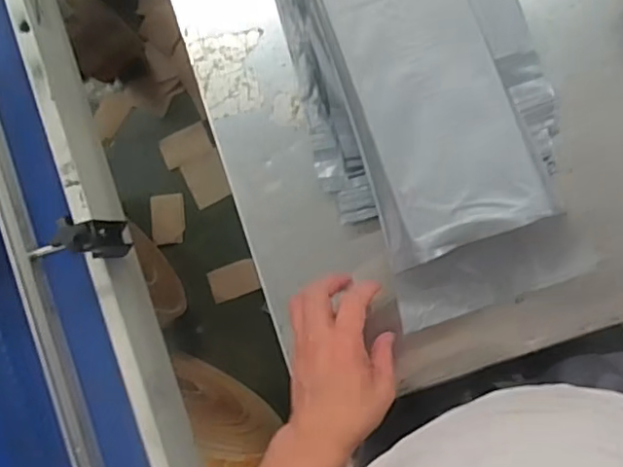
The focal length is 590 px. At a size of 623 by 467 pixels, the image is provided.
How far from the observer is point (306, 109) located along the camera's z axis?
0.641 m

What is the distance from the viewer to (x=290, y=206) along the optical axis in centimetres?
65.9

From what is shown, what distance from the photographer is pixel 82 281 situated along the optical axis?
0.841 metres

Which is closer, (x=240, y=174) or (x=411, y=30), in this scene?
(x=411, y=30)

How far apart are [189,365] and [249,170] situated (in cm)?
79.5

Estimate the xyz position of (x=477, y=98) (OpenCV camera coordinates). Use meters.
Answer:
(0.152, -0.123, 0.520)

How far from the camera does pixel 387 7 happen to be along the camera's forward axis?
550mm

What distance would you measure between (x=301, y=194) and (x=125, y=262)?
36.7cm

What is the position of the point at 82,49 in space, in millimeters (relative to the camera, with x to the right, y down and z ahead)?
(-485, -398, 1320)

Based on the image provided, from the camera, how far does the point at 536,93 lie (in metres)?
0.596

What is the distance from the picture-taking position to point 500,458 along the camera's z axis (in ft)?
1.103

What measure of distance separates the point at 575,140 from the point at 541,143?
4.3 centimetres

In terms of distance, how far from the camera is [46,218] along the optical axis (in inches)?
32.22

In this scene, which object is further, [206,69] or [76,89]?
[76,89]

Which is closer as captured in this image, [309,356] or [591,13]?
[309,356]

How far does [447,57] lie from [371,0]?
9.2 cm

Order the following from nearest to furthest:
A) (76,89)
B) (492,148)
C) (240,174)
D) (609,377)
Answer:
(492,148) < (609,377) < (240,174) < (76,89)

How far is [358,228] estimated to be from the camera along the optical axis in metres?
0.636

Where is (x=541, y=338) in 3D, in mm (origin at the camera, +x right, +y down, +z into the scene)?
(241, 108, 593)

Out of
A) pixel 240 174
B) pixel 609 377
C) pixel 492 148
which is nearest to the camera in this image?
pixel 492 148

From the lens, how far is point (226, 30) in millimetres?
688

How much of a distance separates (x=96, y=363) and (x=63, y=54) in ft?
1.514

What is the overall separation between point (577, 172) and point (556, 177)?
2.6 cm
